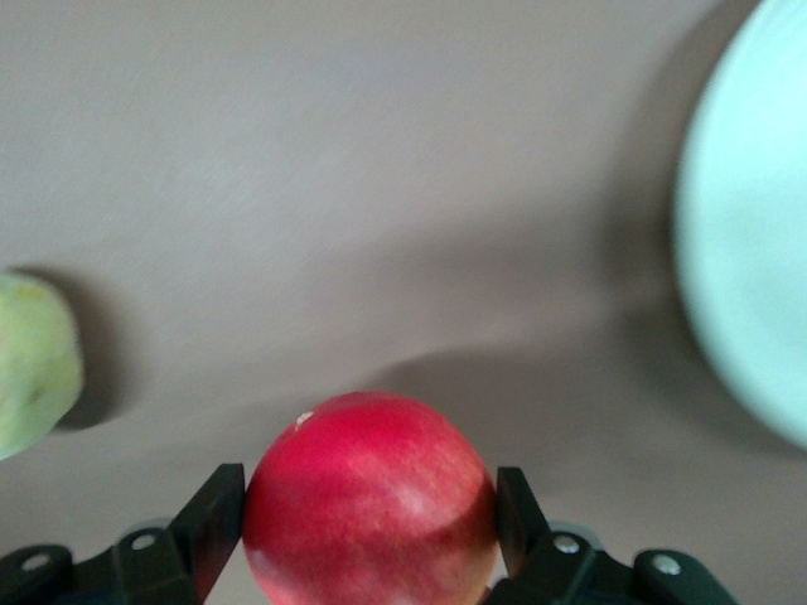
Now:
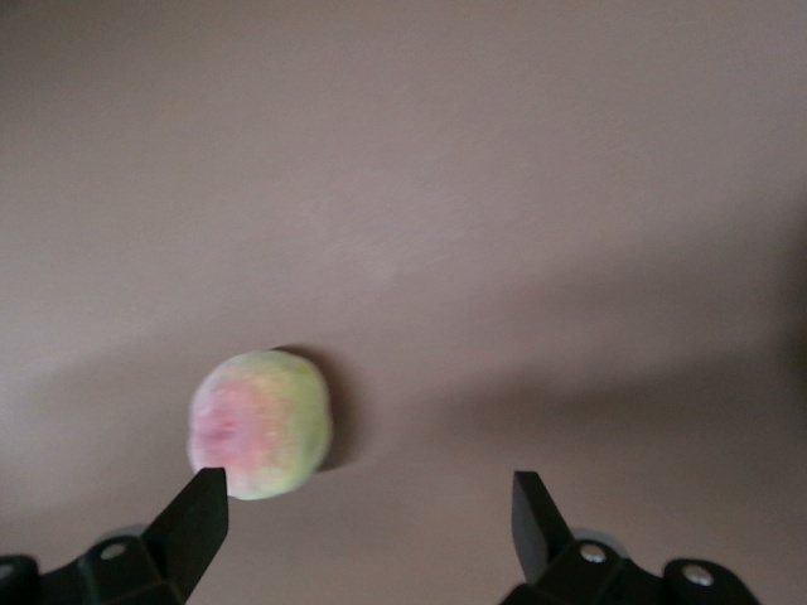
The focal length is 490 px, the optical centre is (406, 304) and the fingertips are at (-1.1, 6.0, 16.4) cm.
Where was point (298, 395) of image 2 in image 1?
[13, 325]
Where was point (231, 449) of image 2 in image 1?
out of view
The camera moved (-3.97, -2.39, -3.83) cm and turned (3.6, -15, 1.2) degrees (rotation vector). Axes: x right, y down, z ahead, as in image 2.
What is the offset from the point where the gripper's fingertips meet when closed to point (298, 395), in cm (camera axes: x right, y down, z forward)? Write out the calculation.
Match in image 1: (13, 325)
Lens distortion: small
With the camera's turn undone = (13, 325) rotated by (-3.6, 15, -1.2) degrees = (190, 357)
Disparity in x = 190 - 298 = -108 px
Pixels from centre = 190 - 406 = -216 px
Depth = (focal length × move right - pixels from centre × move ahead) / disparity = (490 × (-3.97) - (-216) × (-3.83)) / (-108) = (-1945.3 - 827.28) / (-108) = -2772.58 / (-108) = 25.7 cm
Right of the camera = (x - centre x) × depth / focal length = (298 - 406) × 25.7 / 490 = -5.7 cm
Down from the camera = (y - centre y) × depth / focal length = (395 - 304) × 25.7 / 490 = 4.8 cm
From the fingertips = (right, down, depth) - fingertips = (-5.7, 4.8, 25.7) - (-1.1, 6.0, 16.4) = (-4.6, -1.2, 9.3) cm
If I closed now, would that point be between the fingertips? no
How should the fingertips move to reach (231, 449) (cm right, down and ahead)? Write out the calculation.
Match in image 1: out of view, so can't triangulate
Estimated depth ≈ 23.9 cm
Right of the camera = (x - centre x) × depth / focal length = (231 - 406) × 23.9 / 490 = -8.5 cm
Down from the camera = (y - centre y) × depth / focal length = (449 - 304) × 23.9 / 490 = 7.1 cm
From the fingertips = (right, down, depth) - fingertips = (-8.5, 7.1, 23.9) - (-1.1, 6.0, 16.4) = (-7.4, 1.1, 7.5) cm
If I closed now, would that point be between the fingertips? no
